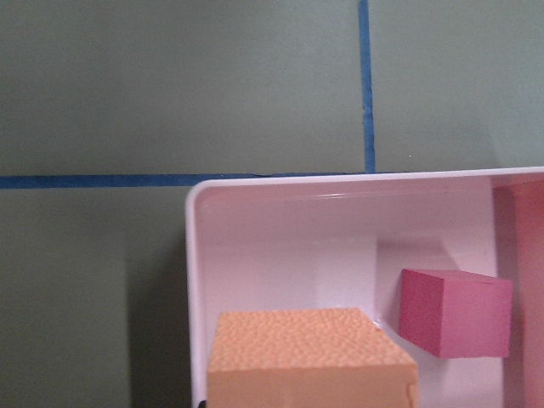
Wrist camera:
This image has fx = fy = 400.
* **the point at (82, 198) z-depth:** 31.1cm
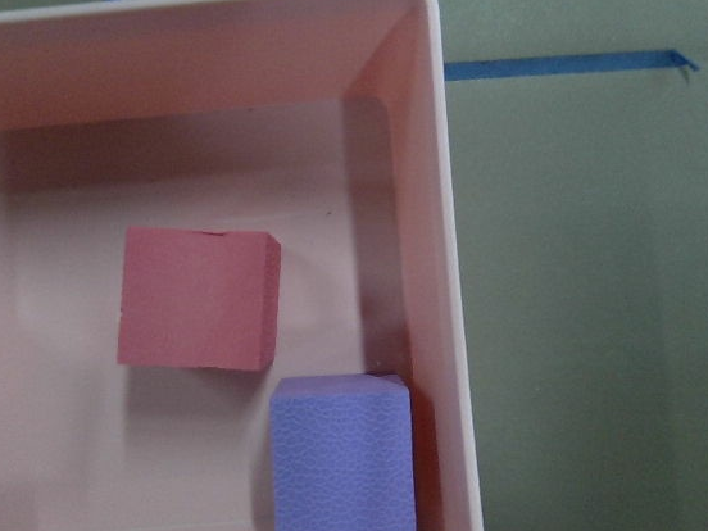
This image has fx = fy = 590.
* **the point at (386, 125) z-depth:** 32.5cm
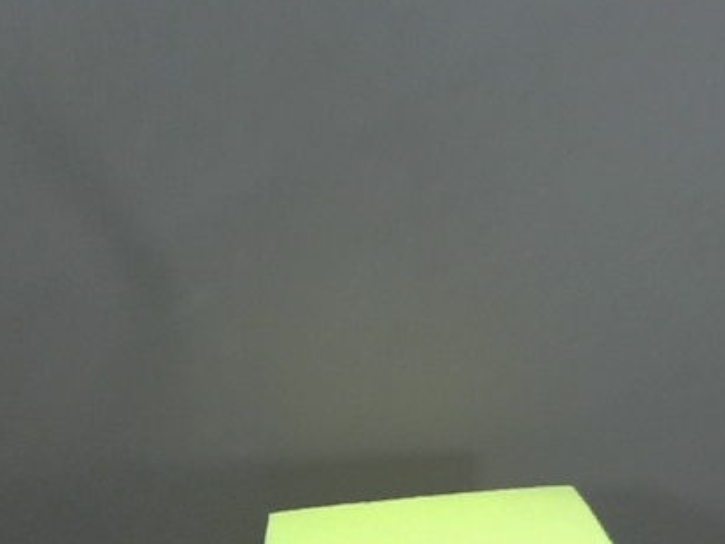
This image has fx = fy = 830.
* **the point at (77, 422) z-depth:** 16.8cm
